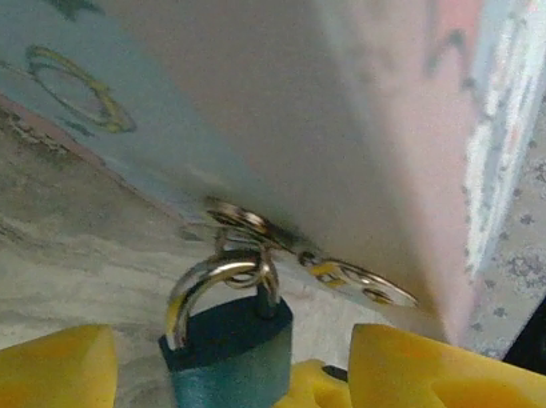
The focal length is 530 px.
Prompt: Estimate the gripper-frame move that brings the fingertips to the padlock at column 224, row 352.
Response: left: 0.1cm; down: 0.4cm; forward: 0.3cm

